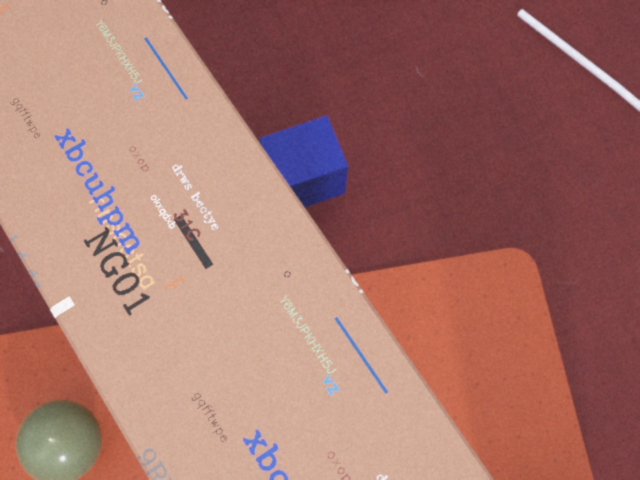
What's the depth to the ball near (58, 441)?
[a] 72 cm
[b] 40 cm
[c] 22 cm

[b]

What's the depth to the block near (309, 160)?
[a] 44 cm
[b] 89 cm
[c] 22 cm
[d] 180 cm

[a]

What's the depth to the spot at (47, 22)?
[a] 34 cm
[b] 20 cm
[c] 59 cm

[b]

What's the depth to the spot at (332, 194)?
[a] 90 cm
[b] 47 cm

[b]

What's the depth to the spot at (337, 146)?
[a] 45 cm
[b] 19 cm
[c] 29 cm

[a]

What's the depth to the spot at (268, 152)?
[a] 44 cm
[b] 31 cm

[a]

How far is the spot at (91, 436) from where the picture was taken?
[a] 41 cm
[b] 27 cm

[a]

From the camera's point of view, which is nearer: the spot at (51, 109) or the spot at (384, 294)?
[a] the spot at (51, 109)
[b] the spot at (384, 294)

[a]

